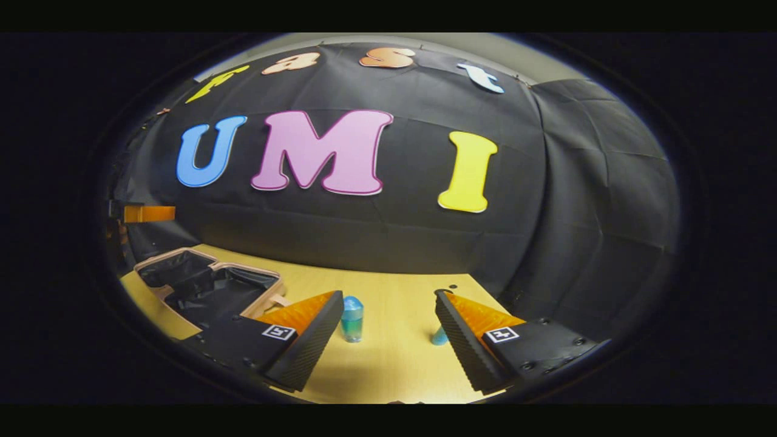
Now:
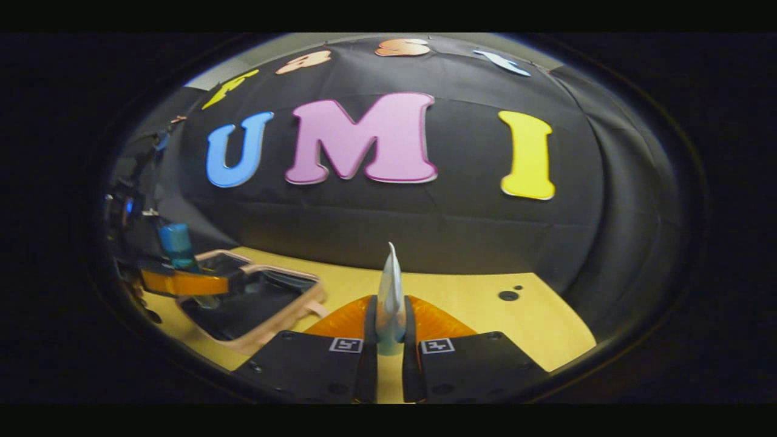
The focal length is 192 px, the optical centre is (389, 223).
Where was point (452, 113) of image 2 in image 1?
[407, 132]
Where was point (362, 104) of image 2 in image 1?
[328, 118]
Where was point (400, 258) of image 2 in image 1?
[348, 258]
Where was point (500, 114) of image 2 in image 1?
[451, 134]
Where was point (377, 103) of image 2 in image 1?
[341, 119]
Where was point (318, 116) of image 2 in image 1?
[287, 127]
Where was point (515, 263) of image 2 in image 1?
[451, 265]
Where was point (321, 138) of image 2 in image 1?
[286, 149]
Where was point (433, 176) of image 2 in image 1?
[379, 190]
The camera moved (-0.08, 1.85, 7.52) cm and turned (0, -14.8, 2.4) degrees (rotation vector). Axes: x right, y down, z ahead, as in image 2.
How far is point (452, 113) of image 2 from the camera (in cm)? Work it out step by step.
Same point in image 1: (407, 132)
Lens distortion: too large to triangulate
Depth by eye ≈ 37.0 cm
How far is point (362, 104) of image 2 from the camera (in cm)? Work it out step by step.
Same point in image 1: (328, 118)
Lens distortion: too large to triangulate
Depth by eye ≈ 38.8 cm
